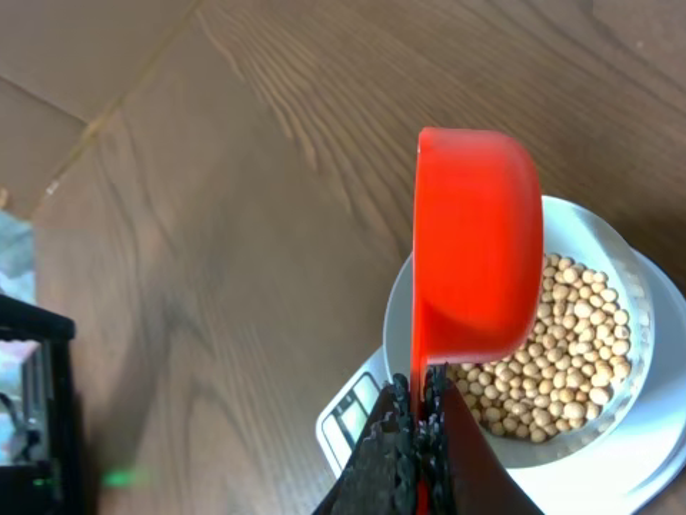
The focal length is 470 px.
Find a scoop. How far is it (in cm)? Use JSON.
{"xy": [478, 222], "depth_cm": 9.1}
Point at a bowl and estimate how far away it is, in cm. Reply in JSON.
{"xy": [579, 236], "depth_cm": 20.6}
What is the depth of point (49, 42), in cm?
68.1
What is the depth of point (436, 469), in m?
0.067
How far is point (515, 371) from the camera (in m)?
0.219
